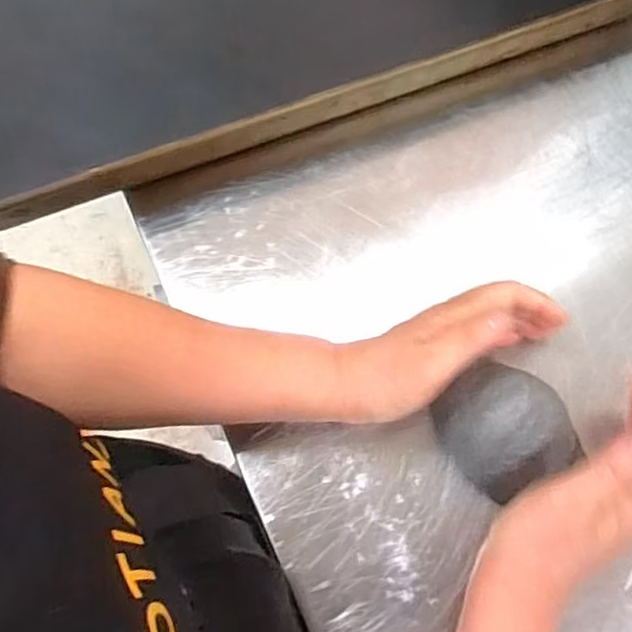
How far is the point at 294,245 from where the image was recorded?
17.69 inches

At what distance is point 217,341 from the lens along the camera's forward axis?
33.4 centimetres

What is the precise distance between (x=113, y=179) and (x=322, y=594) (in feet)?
1.013

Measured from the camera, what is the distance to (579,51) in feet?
1.612

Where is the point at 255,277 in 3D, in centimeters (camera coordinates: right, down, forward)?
(-4.2, -2.9, 44.8)

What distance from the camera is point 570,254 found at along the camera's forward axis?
418 mm

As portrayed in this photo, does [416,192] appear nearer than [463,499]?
No

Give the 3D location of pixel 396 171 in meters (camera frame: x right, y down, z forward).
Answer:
(0.062, -0.111, 0.463)

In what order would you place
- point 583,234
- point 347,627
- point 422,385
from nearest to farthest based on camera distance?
point 422,385
point 347,627
point 583,234

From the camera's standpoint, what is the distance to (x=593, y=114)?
1.492 ft

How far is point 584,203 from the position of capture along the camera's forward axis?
43.1cm

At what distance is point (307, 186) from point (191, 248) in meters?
0.097

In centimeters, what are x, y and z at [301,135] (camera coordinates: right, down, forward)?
(-1.1, -14.4, 48.5)

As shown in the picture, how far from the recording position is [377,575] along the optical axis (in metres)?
0.370

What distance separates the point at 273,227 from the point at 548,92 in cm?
25.0

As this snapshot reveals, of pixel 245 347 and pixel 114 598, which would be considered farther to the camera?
pixel 245 347

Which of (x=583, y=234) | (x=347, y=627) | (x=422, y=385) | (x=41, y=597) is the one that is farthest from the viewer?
(x=583, y=234)

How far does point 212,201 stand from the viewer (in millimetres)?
472

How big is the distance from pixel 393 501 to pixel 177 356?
160mm

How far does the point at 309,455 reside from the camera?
401 mm

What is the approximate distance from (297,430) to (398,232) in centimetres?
15.5

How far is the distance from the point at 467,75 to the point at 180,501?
380 mm

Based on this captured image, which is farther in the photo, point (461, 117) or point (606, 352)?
point (461, 117)
